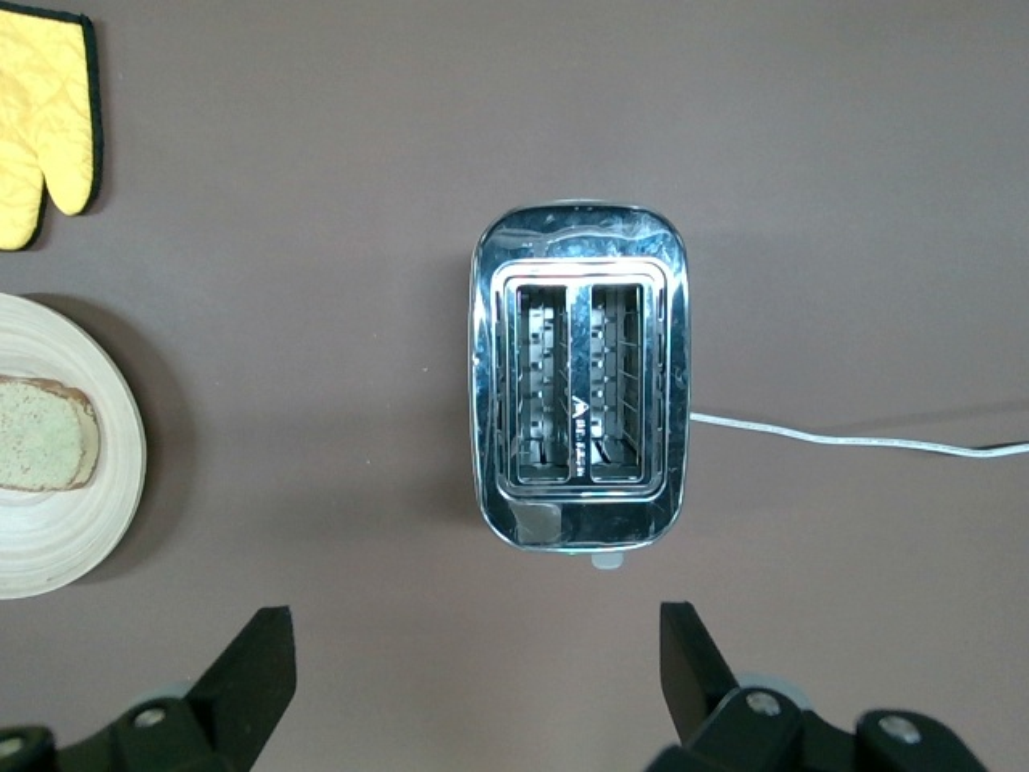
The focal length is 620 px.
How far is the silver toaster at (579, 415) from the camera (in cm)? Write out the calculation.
True size: about 24.7 cm
Opposite edges: (579, 201), (579, 552)
Apparent size = 552 - 201 = 351 px
Distance from the camera = focal length * true size / apparent size = 620 * 24.7 / 351 = 43.6 cm
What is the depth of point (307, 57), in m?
0.588
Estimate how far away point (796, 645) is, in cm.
63.7
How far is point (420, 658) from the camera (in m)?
0.648
